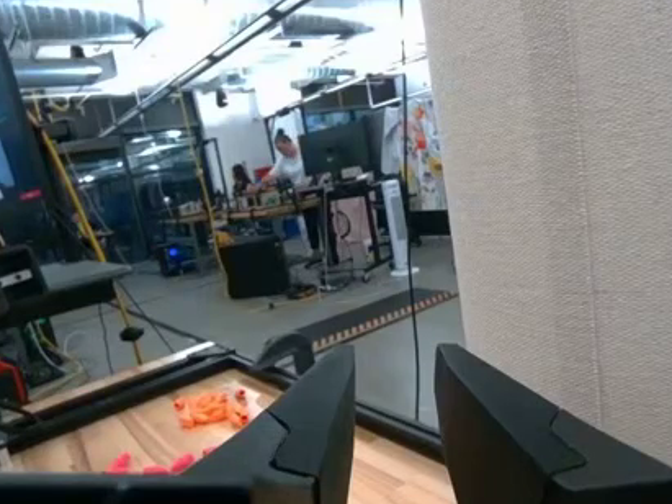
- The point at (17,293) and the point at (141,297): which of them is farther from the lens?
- The point at (141,297).
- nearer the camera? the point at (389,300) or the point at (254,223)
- The point at (389,300).
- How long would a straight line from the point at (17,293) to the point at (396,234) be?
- 4.38 m.
